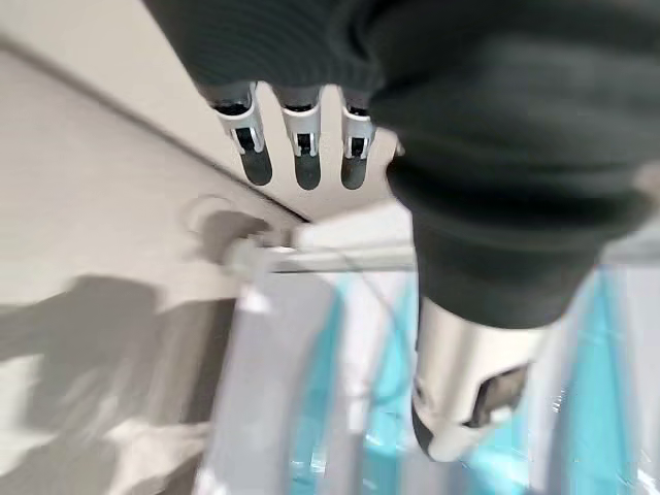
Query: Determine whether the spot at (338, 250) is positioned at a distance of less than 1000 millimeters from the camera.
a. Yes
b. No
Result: a
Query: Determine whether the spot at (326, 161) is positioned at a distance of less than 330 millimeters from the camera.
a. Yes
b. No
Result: b
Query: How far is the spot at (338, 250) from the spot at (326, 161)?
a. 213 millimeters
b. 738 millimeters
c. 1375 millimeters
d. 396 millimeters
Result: a
